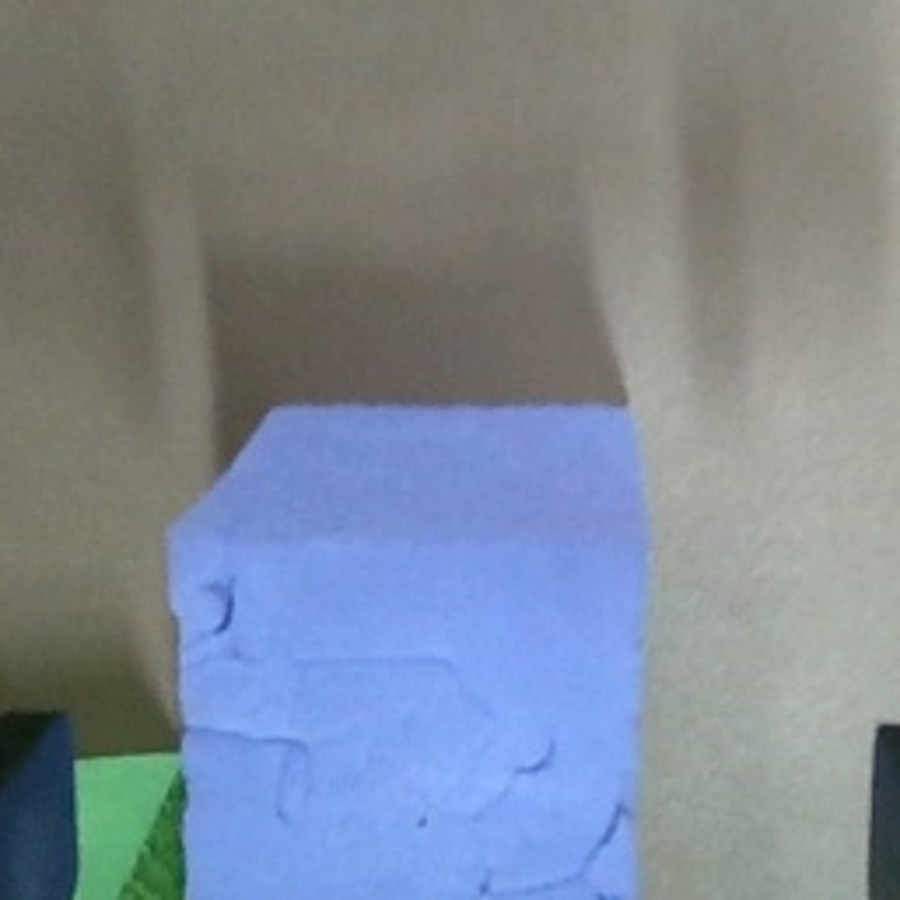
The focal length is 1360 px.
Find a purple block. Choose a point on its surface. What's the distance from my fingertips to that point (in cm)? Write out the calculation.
Where the fingertips would meet: at (475, 794), depth ≈ 16.4 cm
Purple block: at (404, 583), depth ≈ 15.8 cm
Forward = object depth - fingertip depth = 15.8 - 16.4 = -0.6 cm
Right of the fingertips ≈ -0.8 cm
Down from the fingertips ≈ -2.7 cm
Distance = sqrt(forward^2 + right^2 + down^2) = sqrt((-0.6)^2 + (-0.8)^2 + (-2.7)^2) = 2.9 cm
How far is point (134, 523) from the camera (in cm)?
22.6
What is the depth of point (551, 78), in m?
0.211
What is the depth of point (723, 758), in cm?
23.4
